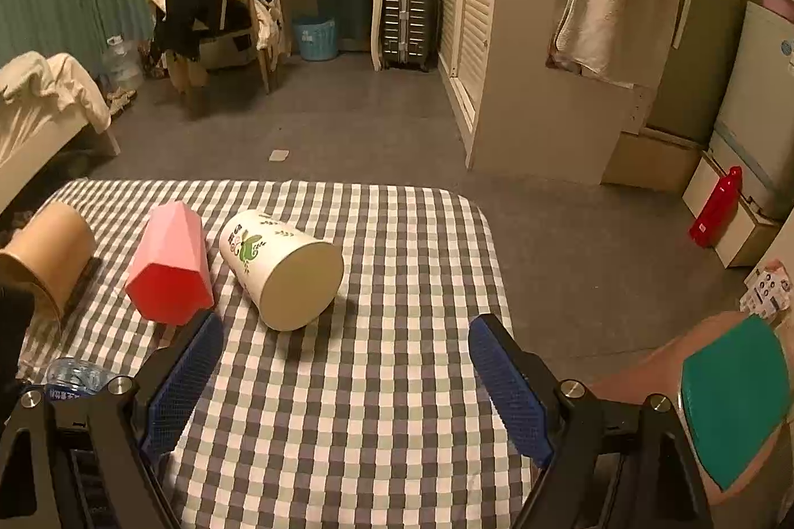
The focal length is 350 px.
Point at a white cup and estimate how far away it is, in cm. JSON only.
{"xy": [291, 274], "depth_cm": 21.8}
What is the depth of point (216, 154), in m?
1.401
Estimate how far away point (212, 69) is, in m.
2.163
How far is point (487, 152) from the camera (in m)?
1.190
